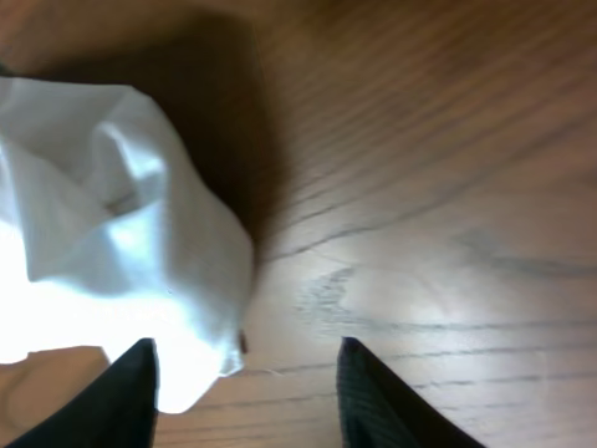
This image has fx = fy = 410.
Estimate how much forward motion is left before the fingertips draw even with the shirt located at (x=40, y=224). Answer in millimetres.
56 mm
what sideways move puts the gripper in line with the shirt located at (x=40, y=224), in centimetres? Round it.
left: 7 cm
